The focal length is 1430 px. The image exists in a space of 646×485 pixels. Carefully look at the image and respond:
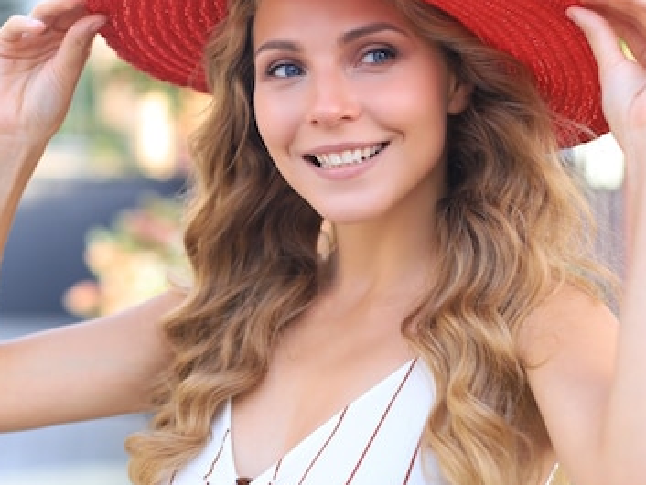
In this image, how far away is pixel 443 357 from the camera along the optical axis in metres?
1.78

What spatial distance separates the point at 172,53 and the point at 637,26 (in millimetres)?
860

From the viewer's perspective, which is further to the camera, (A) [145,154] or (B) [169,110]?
(A) [145,154]

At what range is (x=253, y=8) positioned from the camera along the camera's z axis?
2.01 metres

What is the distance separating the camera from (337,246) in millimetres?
2115

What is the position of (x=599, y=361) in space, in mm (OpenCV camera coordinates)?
(307, 132, 1588)

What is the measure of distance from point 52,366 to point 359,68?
64 cm

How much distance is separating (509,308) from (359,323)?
27cm

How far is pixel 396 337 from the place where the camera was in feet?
6.23

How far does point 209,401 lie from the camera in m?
1.94

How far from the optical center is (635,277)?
1.48m

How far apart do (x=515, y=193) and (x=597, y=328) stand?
1.13 feet

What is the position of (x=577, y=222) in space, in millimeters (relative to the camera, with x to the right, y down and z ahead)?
(343, -27, 1928)

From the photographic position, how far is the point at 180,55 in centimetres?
228

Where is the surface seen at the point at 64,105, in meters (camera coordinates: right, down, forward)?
(-0.38, -0.20, 2.09)

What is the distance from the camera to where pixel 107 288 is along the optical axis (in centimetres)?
823

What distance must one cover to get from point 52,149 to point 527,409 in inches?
699

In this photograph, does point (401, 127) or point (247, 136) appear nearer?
point (401, 127)

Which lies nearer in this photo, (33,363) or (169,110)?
(33,363)

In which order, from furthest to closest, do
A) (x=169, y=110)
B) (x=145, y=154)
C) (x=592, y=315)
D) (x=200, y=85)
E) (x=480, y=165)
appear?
1. (x=145, y=154)
2. (x=169, y=110)
3. (x=200, y=85)
4. (x=480, y=165)
5. (x=592, y=315)

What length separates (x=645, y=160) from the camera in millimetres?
1517

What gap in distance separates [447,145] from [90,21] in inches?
22.1

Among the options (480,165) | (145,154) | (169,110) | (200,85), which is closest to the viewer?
(480,165)
